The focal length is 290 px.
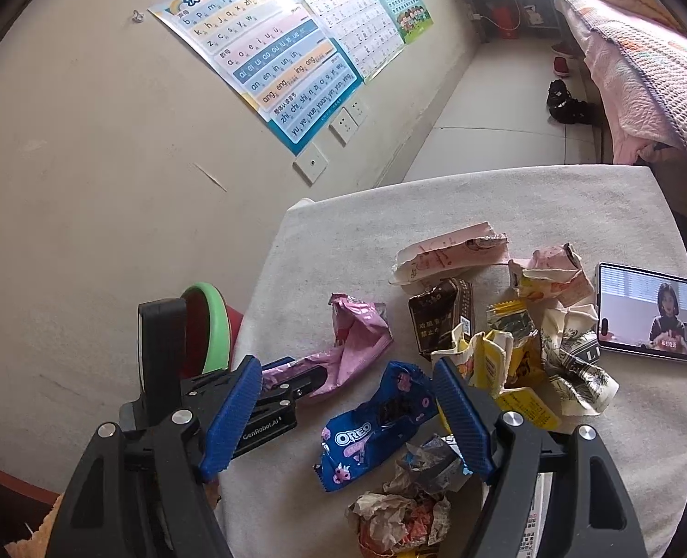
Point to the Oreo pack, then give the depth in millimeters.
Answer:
(374, 430), 211 millimeters

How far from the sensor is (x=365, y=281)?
30.5 cm

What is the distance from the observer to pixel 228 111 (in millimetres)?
536

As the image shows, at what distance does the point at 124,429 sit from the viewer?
114mm

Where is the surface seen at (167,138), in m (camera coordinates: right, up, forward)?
(-0.368, 0.298, 0.458)

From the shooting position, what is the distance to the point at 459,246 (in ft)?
0.718

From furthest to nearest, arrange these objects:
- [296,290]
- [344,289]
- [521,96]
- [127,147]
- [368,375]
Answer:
[521,96] > [127,147] > [296,290] > [344,289] > [368,375]

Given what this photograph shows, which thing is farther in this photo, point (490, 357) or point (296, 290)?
point (296, 290)

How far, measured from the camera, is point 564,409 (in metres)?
0.128

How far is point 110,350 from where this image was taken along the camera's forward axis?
1.521 feet

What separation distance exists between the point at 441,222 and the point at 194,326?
0.485 meters

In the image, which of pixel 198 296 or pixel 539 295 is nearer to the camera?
pixel 539 295

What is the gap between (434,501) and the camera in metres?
0.139

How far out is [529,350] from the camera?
16.5cm

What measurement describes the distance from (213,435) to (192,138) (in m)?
0.628

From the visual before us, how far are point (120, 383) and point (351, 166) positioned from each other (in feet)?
2.940

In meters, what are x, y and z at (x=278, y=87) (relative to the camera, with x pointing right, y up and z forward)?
(-0.167, 0.497, 0.600)

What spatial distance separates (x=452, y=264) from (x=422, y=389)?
0.105m
